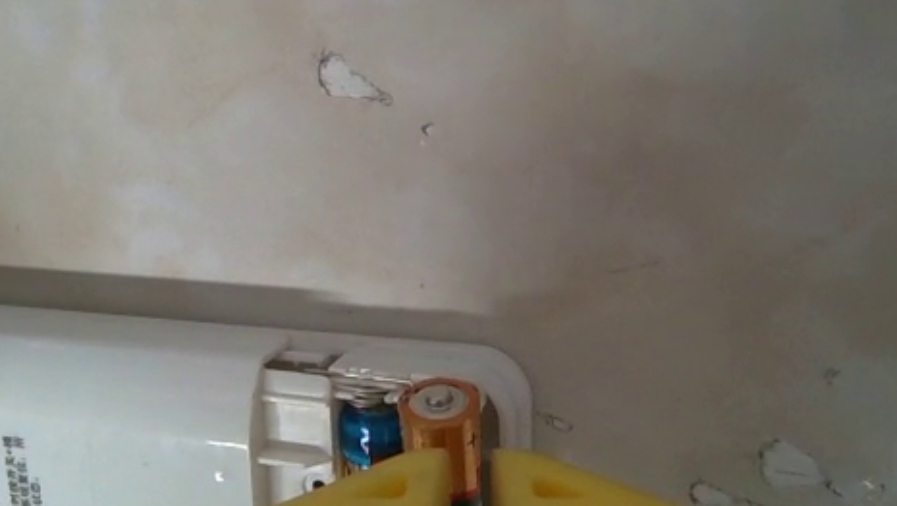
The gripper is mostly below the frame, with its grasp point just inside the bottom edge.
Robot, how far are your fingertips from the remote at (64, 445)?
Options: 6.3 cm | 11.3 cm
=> 6.3 cm
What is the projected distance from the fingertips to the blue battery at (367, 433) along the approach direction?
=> 1.1 cm.
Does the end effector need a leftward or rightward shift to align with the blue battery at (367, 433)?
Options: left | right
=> left
